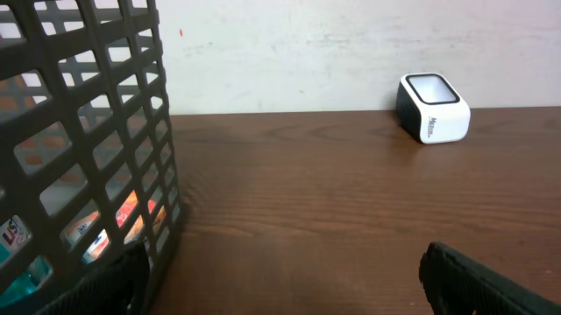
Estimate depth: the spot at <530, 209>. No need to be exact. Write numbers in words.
Thirty-four centimetres
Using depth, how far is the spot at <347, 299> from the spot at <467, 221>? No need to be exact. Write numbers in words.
Eighteen centimetres
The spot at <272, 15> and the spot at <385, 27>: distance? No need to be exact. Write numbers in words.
Twenty-one centimetres
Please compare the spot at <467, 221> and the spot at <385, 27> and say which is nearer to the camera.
The spot at <467, 221>
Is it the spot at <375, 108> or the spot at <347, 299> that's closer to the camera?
The spot at <347, 299>
